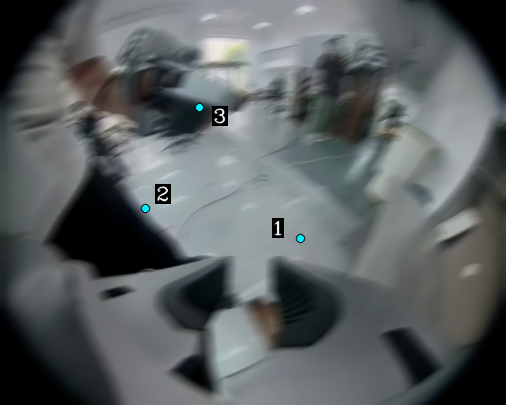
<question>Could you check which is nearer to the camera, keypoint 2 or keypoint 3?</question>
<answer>keypoint 3</answer>
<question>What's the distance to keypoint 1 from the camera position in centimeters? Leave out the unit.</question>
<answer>111.0</answer>
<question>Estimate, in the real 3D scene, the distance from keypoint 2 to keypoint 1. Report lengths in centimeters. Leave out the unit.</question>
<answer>222.2</answer>
